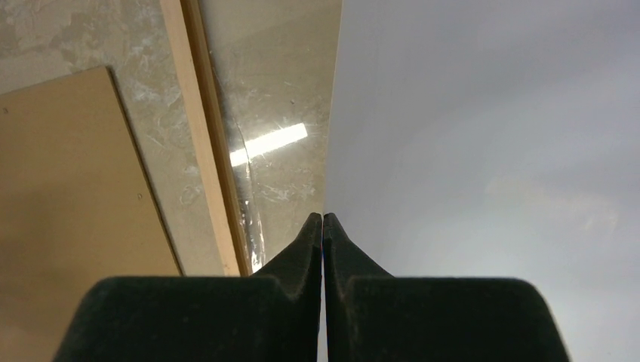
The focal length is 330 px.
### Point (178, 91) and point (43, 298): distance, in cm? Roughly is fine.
about 29 centimeters

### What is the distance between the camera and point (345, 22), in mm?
about 211 millimeters

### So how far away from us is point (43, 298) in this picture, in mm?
about 352 millimeters

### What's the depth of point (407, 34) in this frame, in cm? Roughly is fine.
about 21 centimeters

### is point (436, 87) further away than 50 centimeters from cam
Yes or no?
no

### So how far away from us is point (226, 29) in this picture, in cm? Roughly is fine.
about 23 centimeters

